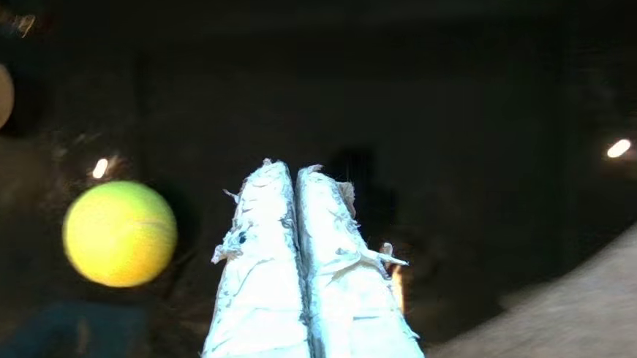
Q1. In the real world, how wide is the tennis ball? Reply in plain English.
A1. About 69 millimeters across.

